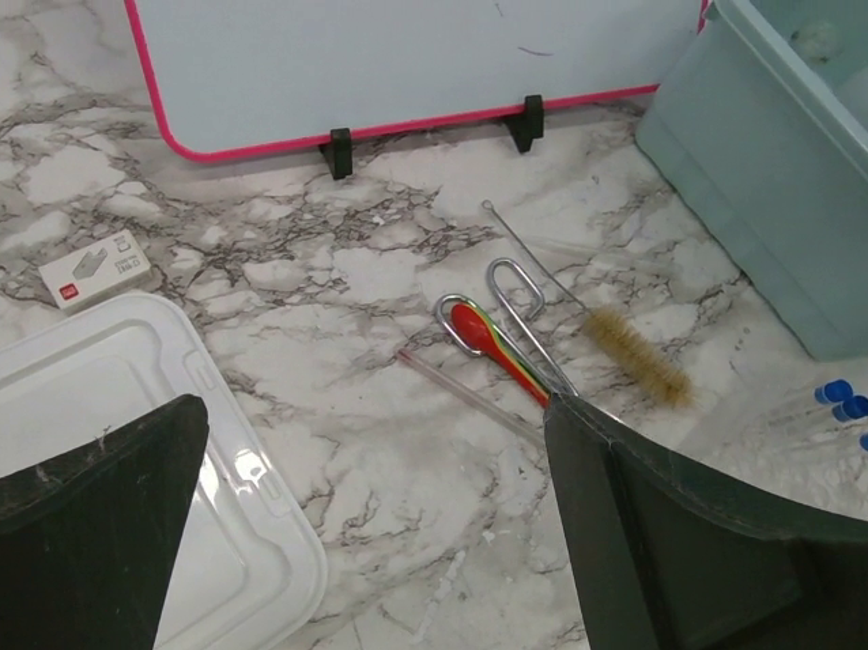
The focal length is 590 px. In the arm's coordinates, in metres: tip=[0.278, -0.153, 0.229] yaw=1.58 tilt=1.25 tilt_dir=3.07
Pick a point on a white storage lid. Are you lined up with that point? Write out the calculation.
White storage lid: pixel (10, 411)
Going straight down, the gripper lands at: (312, 497)
Gap right in the image ≈ -0.167 m
Gap up in the image ≈ 0.042 m
Image right, in the arm's axes = (cos(yaw), sin(yaw)) = (cos(1.58), sin(1.58)) = (-0.009, 1.000)
Image up, in the arm's axes = (-sin(yaw), cos(yaw)) = (-1.000, -0.009)
Move = gap right · image right + gap up · image up = -0.167 · (-0.009, 1.000) + 0.042 · (-1.000, -0.009) = (-0.040, -0.167) m
Goal = tip + move = (0.278, -0.153) + (-0.040, -0.167) = (0.238, -0.320) m
Distance to move = √((-0.040)² + (-0.167)²) = 0.172 m
Lined up (within 0.02 m)? 0.172 ≥ 0.02, so no
